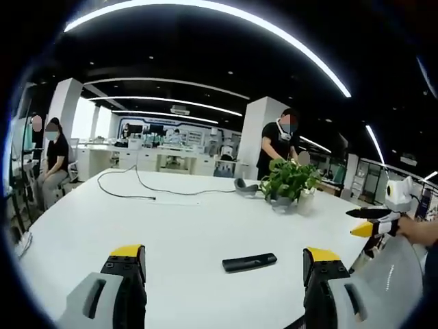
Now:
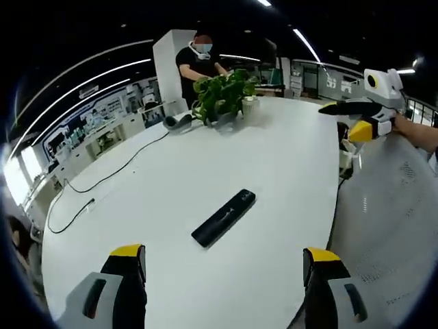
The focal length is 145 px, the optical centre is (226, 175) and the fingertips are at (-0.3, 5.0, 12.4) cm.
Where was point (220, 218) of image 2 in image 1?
[246, 261]
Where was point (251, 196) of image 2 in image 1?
[274, 259]
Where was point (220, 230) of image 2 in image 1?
[243, 268]
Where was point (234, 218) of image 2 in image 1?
[256, 265]
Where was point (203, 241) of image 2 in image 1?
[228, 269]
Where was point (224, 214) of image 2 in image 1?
[250, 260]
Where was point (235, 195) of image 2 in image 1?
[263, 254]
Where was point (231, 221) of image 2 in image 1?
[254, 266]
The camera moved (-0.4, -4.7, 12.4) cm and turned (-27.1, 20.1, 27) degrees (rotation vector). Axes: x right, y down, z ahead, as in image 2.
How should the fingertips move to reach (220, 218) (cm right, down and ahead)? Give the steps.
Match in image 1: (246, 261)
Lens distortion: too large to triangulate
Depth by eye ≈ 25.8 cm
Right of the camera ≈ -1.0 cm
Down from the camera ≈ 7.8 cm
From the fingertips = (right, down, depth) - fingertips = (-1.0, 7.8, 25.8) - (-0.3, 5.0, 12.4) = (-0.7, 2.8, 13.4) cm
Between the fingers? no
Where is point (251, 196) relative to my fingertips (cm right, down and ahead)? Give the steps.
Match in image 1: (274, 259)
Lens distortion: too large to triangulate
Depth by eye ≈ 29.4 cm
Right of the camera = (x - centre x) · depth / focal length = (251 - 226) · 29.4 / 145 = 5.1 cm
Down from the camera = (y - centre y) · depth / focal length = (196 - 175) · 29.4 / 145 = 4.3 cm
From the fingertips = (right, down, depth) - fingertips = (5.1, 4.3, 29.4) - (-0.3, 5.0, 12.4) = (5.4, -0.7, 17.0) cm
Between the fingers? no
